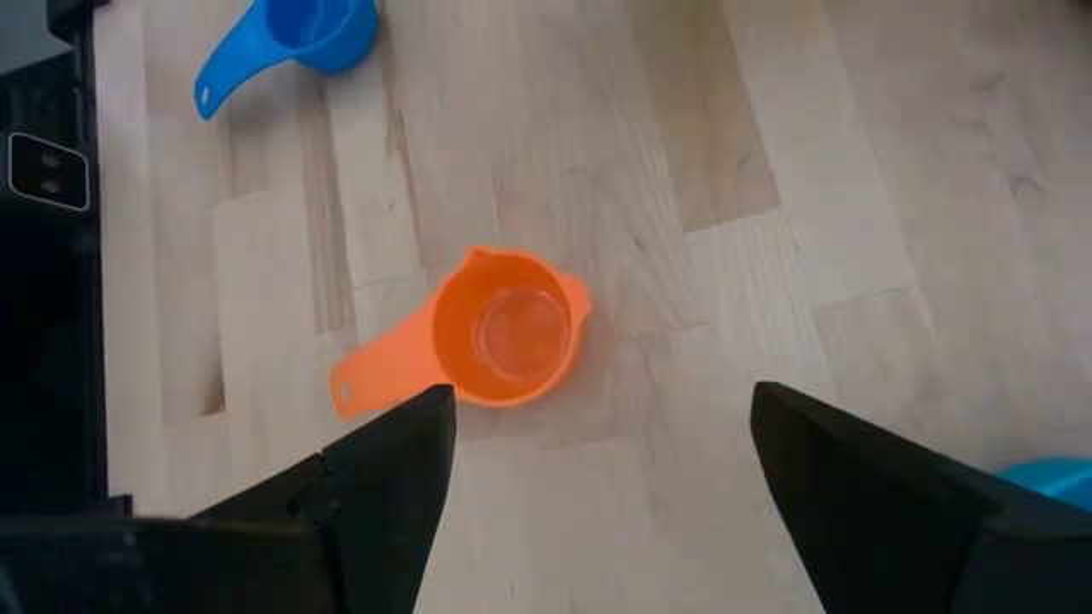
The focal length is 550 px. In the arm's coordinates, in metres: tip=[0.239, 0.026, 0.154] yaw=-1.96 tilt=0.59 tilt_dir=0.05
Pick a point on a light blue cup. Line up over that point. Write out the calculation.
Light blue cup: pixel (1055, 476)
Spot straight below the gripper: (665, 406)
Gap right in the picture ≈ 0.137 m
Gap up in the picture ≈ -0.024 m
Picture right, in the arm's axes = (cos(yaw), sin(yaw)) = (cos(-1.96), sin(-1.96)) = (-0.379, -0.925)
Picture up, in the arm's axes = (-sin(yaw), cos(yaw)) = (0.925, -0.379)
Move = gap right * picture right + gap up * picture up = 0.137 * (-0.379, -0.925) + (-0.024) * (0.925, -0.379) = (-0.074, -0.118) m
Target = tip + move = (0.239, 0.026) + (-0.074, -0.118) = (0.165, -0.092) m
Length of the move = sqrt((-0.074)^2 + (-0.118)^2) = 0.139 m
Lined up already (within 0.02 m)? 0.139 >= 0.02, so no
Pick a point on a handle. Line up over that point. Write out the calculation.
Handle: pixel (248, 52)
Spot straight below the gripper: (665, 406)
Gap right in the picture ≈ -0.231 m
Gap up in the picture ≈ 0.204 m
Picture right, in the arm's axes = (cos(yaw), sin(yaw)) = (cos(-1.96), sin(-1.96)) = (-0.379, -0.925)
Picture up, in the arm's axes = (-sin(yaw), cos(yaw)) = (0.925, -0.379)
Move = gap right * picture right + gap up * picture up = -0.231 * (-0.379, -0.925) + 0.204 * (0.925, -0.379) = (0.276, 0.136) m
Target = tip + move = (0.239, 0.026) + (0.276, 0.136) = (0.515, 0.162) m
Length of the move = sqrt(0.276^2 + 0.136^2) = 0.308 m
Lined up already (within 0.02 m)? 0.308 >= 0.02, so no
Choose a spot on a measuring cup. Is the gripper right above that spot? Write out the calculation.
Measuring cup: pixel (490, 338)
Spot straight below the gripper: (665, 406)
Gap right in the picture ≈ -0.088 m
Gap up in the picture ≈ 0.034 m
Picture right, in the arm's axes = (cos(yaw), sin(yaw)) = (cos(-1.96), sin(-1.96)) = (-0.379, -0.925)
Picture up, in the arm's axes = (-sin(yaw), cos(yaw)) = (0.925, -0.379)
Move = gap right * picture right + gap up * picture up = -0.088 * (-0.379, -0.925) + 0.034 * (0.925, -0.379) = (0.065, 0.069) m
Target = tip + move = (0.239, 0.026) + (0.065, 0.069) = (0.304, 0.095) m
Length of the move = sqrt(0.065^2 + 0.069^2) = 0.095 m
Lined up (within 0.02 m)? 0.095 >= 0.02, so no
